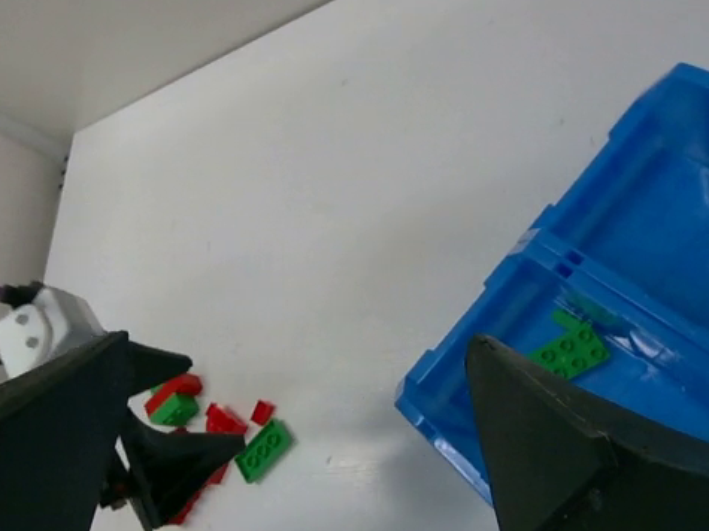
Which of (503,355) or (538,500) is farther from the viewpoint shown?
(503,355)

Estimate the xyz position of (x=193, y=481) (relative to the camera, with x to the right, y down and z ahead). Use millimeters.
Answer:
(-106, 142, 377)

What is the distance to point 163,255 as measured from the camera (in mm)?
783

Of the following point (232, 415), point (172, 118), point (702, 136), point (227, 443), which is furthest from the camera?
point (172, 118)

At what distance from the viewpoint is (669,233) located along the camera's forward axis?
471mm

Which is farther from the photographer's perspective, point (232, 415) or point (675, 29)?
point (232, 415)

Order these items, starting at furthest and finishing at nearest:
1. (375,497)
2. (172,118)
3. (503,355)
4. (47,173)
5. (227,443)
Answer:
1. (47,173)
2. (172,118)
3. (375,497)
4. (227,443)
5. (503,355)

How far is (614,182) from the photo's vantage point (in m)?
0.481

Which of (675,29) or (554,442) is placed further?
(675,29)

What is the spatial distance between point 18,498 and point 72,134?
3.595 ft

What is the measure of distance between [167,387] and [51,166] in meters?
0.618

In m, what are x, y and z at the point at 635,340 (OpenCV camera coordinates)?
(0.193, 0.052, 0.413)

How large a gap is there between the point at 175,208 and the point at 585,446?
782 millimetres

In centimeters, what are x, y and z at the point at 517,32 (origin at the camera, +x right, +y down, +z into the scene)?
(16.6, -24.0, 61.2)

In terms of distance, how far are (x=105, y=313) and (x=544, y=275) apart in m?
0.625

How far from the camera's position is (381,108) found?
2.200 ft

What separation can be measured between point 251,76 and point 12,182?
48.8 centimetres

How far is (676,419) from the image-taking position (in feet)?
1.397

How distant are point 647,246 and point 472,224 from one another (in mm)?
150

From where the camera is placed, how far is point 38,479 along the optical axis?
0.097 metres

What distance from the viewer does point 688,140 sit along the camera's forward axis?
1.507 ft

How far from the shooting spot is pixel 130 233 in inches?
33.05

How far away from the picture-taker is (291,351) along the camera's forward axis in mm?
621
